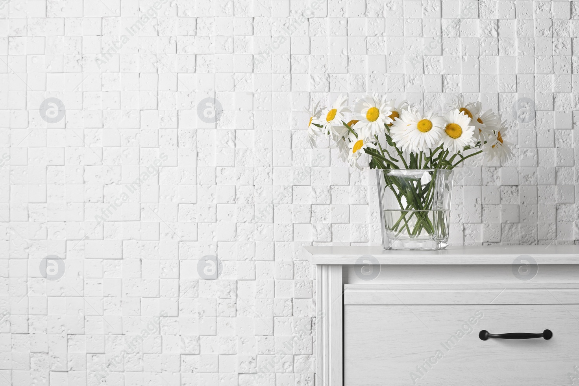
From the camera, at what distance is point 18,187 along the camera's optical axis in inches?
52.8

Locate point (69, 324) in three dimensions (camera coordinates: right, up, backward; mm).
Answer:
(-677, -406, -1324)

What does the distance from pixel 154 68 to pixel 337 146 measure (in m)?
0.65

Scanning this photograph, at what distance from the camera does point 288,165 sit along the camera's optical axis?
4.37 feet

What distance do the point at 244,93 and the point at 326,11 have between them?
1.19ft

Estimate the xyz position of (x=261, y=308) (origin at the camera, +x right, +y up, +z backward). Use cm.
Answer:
(-9, -36, -132)

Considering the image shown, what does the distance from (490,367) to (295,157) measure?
0.76 meters

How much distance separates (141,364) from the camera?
51.8 inches

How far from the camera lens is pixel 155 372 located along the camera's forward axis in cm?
132

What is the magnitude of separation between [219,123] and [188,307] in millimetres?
575

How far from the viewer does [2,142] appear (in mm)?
1344

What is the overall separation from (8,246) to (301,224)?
3.00 ft

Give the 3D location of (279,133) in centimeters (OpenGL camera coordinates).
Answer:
(-3, 19, -133)

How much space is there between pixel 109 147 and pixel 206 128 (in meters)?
0.31

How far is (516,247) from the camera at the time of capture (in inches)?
46.8

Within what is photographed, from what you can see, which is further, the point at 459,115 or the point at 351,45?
the point at 351,45

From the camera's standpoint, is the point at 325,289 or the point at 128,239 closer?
the point at 325,289

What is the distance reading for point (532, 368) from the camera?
960 mm

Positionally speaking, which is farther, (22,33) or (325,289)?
(22,33)

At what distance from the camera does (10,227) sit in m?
1.34

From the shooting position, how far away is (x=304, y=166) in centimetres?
133
